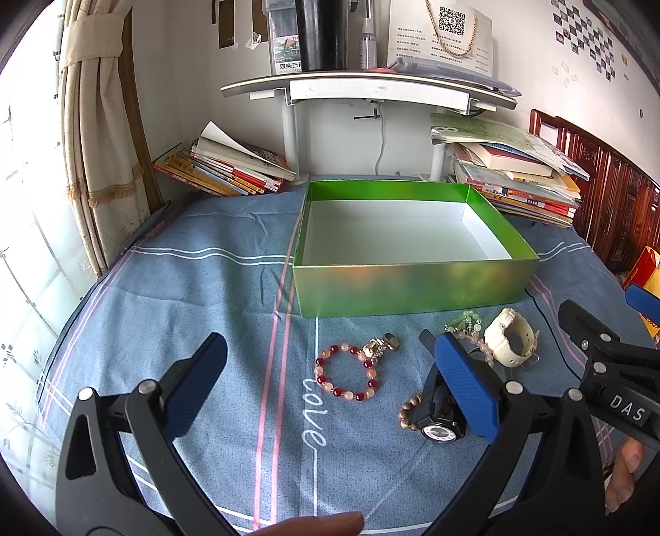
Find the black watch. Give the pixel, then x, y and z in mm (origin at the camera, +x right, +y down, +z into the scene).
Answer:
(439, 429), at (81, 123, 143)

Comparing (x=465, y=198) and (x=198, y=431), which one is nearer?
(x=198, y=431)

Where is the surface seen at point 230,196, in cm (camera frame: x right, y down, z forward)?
(-21.4, -14.1, 50.7)

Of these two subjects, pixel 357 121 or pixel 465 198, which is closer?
pixel 465 198

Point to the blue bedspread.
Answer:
[198, 289]

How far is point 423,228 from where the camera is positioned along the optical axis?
15.70 inches

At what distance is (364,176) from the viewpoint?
0.636 metres

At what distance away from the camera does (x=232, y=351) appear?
0.235 meters

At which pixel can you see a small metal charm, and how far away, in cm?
[380, 344], 22.7 cm

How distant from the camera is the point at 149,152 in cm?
42.2

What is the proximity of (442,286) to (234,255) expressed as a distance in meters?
0.286

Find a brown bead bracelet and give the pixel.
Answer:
(407,407)

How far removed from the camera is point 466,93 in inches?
10.05

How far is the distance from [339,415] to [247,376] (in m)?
0.093

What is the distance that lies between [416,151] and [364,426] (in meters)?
0.625

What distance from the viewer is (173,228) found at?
44.0cm

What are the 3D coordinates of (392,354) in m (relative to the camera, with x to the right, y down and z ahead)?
(0.062, 0.091, 0.232)

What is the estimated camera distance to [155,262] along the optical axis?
35.6 centimetres

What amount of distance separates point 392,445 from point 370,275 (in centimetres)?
15.3

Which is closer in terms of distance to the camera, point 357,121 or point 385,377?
point 385,377

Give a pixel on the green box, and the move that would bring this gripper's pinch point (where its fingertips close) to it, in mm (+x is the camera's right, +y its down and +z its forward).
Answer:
[413, 285], offset (81, -12, 108)

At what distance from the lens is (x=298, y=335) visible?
25.3 cm
